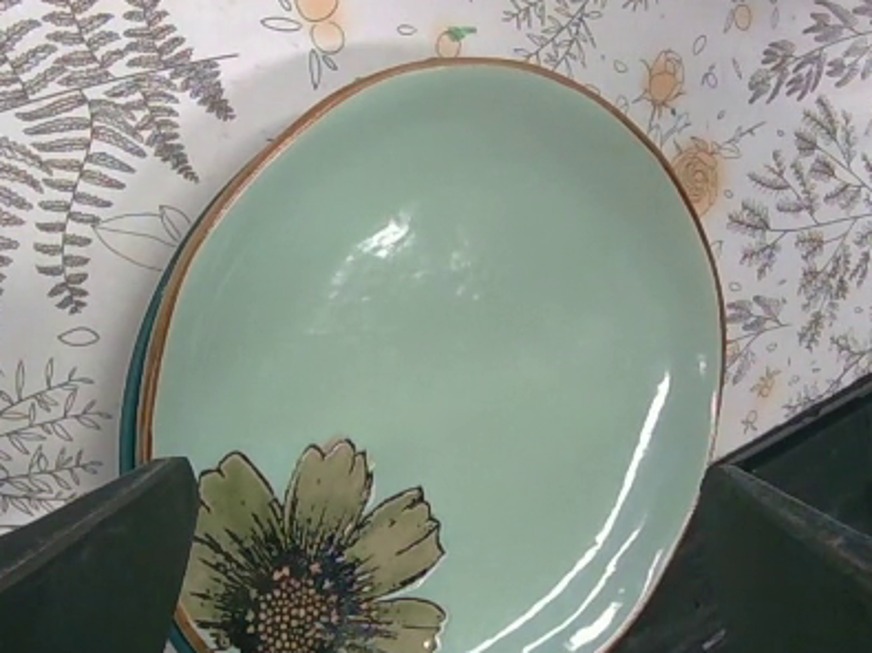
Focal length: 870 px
(1) aligned with the plate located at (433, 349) within 4 cm? Yes or no?
Solution: no
(2) How much farther forward along the gripper's axis is the plate than the fingertips? [centimeters]
Solution: about 9 cm
(3) Approach-axis distance from fingertips to the flower located at (296, 576), please. [centimeters]
Solution: about 3 cm
